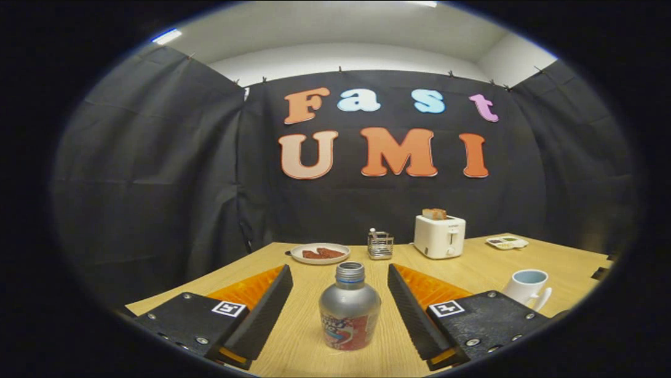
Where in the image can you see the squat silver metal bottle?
[350,306]

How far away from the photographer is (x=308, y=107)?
1.01m

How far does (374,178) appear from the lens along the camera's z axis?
91.1 cm

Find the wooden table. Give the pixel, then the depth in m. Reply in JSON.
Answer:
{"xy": [491, 269], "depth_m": 0.377}

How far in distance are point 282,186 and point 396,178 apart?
0.57 m

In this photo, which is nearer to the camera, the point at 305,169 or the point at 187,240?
the point at 187,240

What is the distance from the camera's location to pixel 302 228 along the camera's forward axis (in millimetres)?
982

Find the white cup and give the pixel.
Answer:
(526, 287)

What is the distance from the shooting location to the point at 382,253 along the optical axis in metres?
0.61

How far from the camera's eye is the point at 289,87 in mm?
1058

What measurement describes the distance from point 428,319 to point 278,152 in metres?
1.08

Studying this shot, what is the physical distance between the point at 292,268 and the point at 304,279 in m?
0.10

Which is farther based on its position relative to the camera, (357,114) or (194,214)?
(357,114)

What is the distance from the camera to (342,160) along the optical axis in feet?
3.12

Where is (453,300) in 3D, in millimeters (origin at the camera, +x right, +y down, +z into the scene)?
(56, 59, 68)

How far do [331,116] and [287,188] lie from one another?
0.49 meters

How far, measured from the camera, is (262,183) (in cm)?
105.7

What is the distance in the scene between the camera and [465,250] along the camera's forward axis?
57.0cm

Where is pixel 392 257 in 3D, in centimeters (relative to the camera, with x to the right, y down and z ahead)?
(19.3, 26.1, 62.3)

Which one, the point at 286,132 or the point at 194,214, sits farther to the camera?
the point at 286,132
